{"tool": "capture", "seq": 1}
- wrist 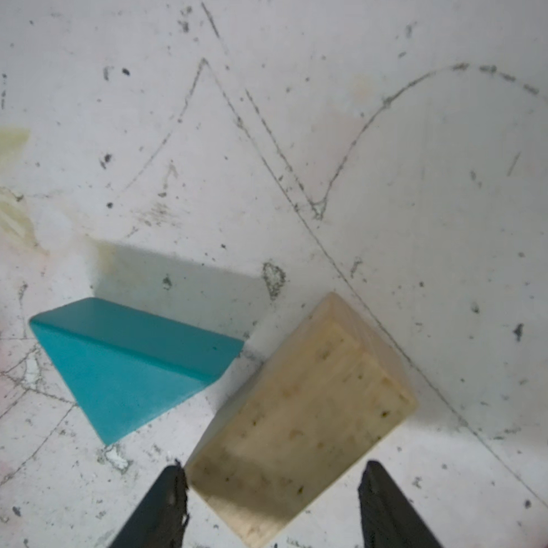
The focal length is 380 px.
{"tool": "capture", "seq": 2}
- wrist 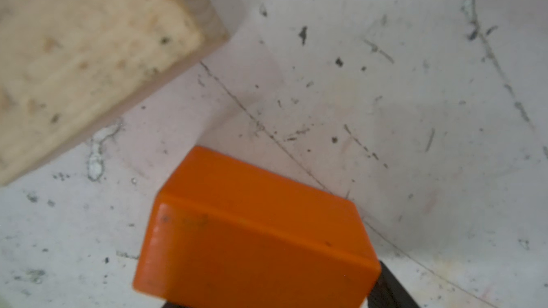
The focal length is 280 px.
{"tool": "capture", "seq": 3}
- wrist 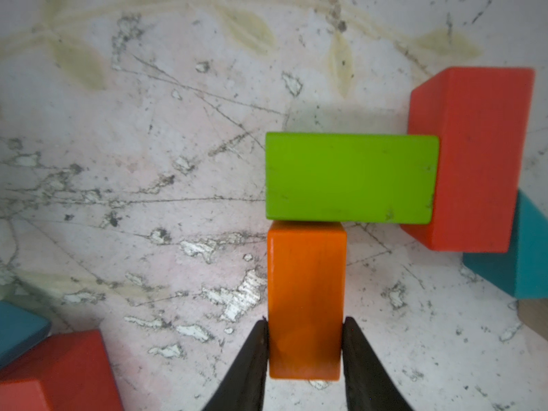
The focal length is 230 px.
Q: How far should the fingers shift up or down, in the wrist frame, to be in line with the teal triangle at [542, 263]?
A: up 31mm
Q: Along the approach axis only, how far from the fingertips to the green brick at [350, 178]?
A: 14mm
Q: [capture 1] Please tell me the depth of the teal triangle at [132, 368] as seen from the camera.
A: 100mm
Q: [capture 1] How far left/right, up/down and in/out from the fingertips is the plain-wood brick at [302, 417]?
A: right 8mm, then up 16mm, then forward 6mm
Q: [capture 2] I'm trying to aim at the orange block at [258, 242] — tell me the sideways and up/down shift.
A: left 7mm, then up 33mm
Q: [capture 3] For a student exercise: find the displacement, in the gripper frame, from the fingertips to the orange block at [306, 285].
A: right 1mm, then up 23mm, then forward 3mm
